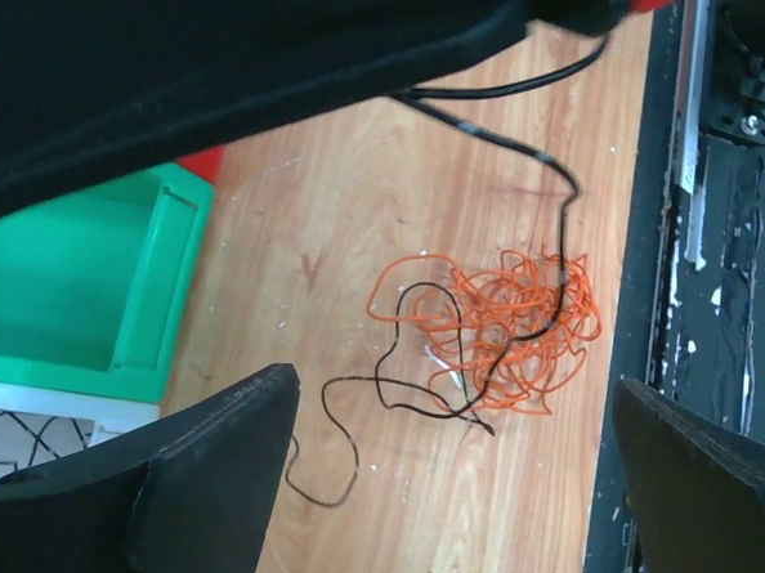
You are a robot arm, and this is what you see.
Is the green rectangular bin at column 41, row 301 left or right of the robot hand?
For the green rectangular bin, it's left.
Teleop check — nudging the hand 20 cm forward, would it still be short of the green rectangular bin? True or false?
false
